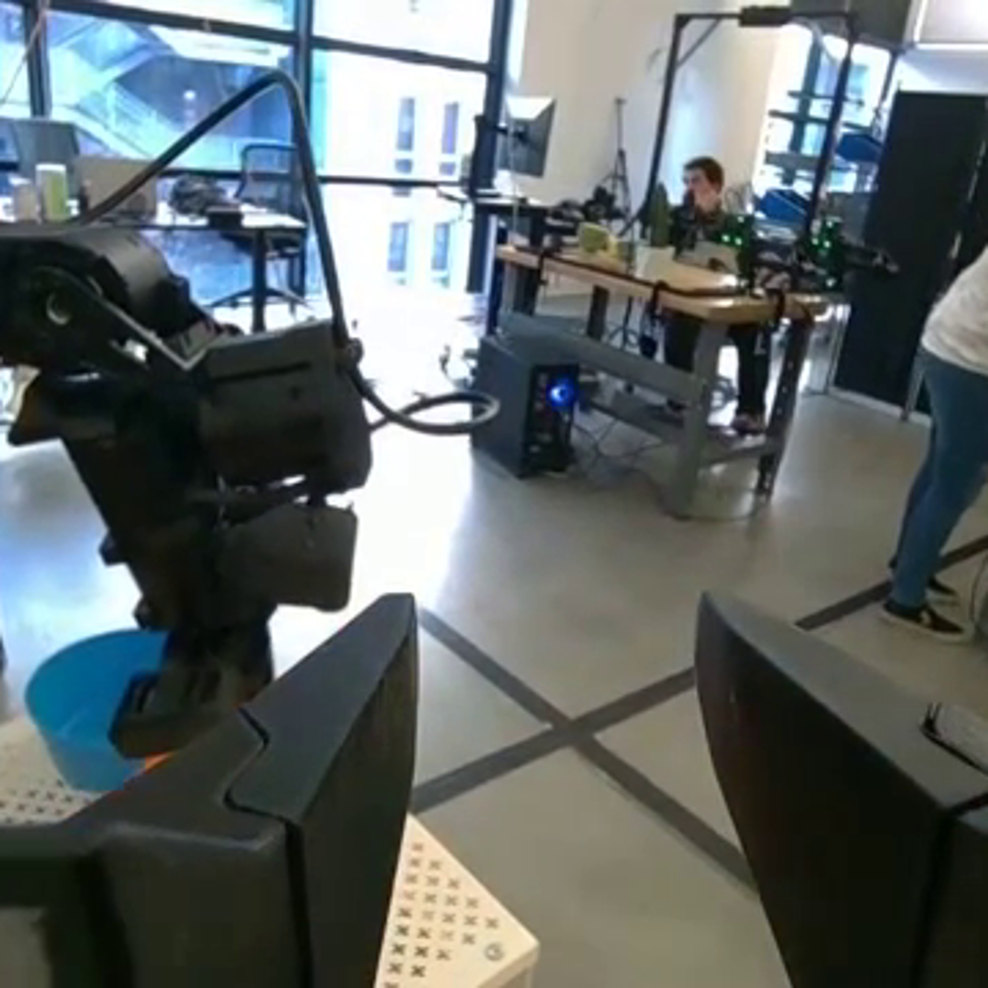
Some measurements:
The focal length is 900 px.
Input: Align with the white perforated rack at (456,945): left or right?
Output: Hmm, left.
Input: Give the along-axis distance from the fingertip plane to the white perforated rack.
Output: Roughly 244 mm ahead of the tips.
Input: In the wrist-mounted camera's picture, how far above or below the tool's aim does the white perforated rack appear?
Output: Moving 319 mm down aligns it.
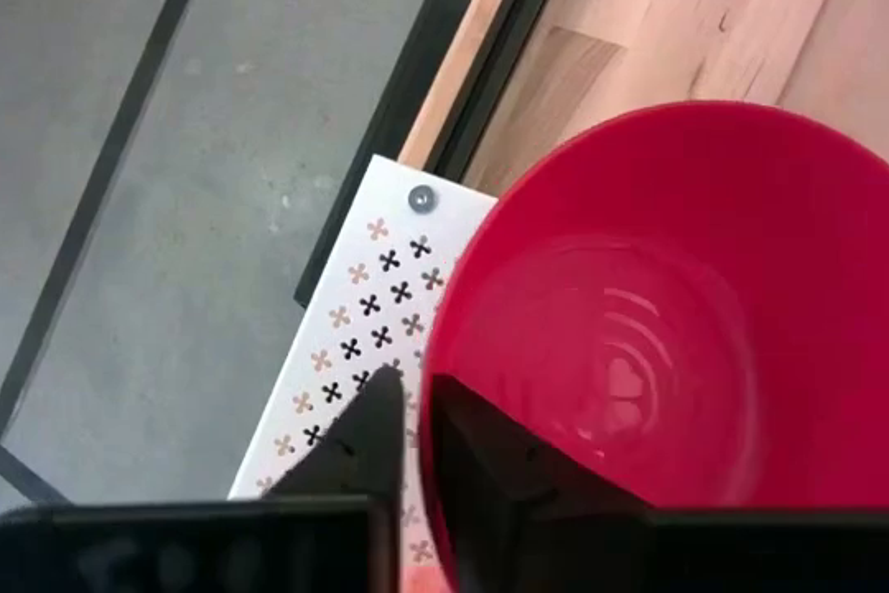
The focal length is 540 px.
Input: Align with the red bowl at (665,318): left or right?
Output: Hmm, right.
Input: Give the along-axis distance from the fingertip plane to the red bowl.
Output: Roughly 32 mm ahead of the tips.
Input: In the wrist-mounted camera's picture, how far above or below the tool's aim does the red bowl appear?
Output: Moving 4 mm up aligns it.
